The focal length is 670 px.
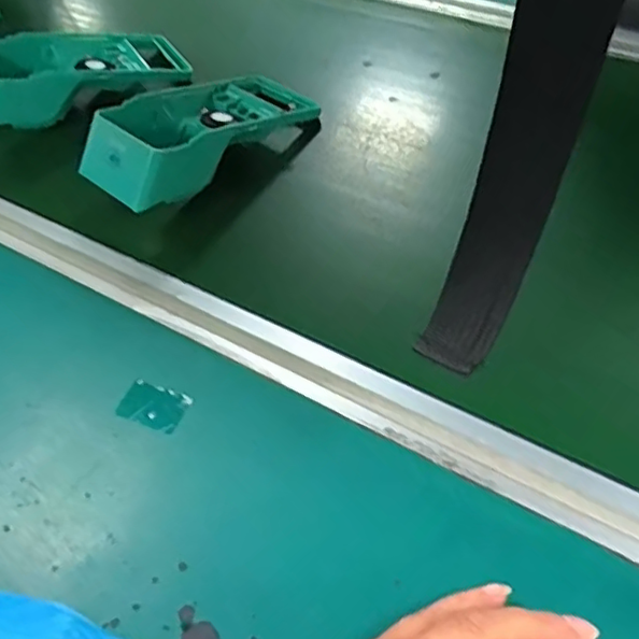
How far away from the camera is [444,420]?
1.206 ft

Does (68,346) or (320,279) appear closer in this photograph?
(68,346)

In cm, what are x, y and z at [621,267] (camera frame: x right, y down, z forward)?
(30.9, -5.4, 68.7)

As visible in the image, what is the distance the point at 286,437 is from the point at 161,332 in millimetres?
118

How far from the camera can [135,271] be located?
471 mm

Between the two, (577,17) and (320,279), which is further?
(320,279)

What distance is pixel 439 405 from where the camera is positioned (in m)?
0.375

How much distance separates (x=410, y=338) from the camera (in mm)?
715

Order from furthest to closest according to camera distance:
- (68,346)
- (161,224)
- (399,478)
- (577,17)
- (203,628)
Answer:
(161,224) > (68,346) > (399,478) > (203,628) > (577,17)

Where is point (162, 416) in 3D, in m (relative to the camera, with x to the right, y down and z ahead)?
(-0.088, 0.055, 0.379)

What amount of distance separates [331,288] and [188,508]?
324mm

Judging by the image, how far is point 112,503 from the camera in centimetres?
34.7

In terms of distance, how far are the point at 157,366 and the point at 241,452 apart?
84 millimetres

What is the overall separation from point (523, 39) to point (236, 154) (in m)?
0.366

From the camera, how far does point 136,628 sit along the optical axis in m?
0.308

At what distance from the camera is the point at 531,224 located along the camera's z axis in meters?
0.209

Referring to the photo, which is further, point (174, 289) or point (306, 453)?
point (174, 289)

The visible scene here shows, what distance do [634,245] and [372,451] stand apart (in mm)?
452

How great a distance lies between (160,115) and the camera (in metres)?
0.531

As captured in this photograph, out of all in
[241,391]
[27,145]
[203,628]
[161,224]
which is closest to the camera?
[203,628]

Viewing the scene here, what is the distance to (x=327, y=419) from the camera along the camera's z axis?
1.223 ft

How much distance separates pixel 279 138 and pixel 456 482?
318mm

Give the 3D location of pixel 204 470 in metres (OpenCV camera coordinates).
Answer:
(-0.061, 0.080, 0.355)
